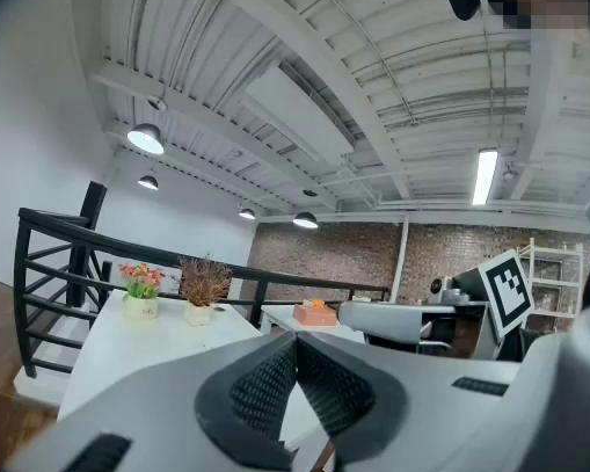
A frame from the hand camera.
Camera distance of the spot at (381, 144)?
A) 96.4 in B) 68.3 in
A
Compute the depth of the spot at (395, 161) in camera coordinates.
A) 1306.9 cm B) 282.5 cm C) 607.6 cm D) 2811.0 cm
B
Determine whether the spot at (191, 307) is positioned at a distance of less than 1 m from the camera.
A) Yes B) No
A
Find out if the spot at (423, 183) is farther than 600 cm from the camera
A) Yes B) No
B
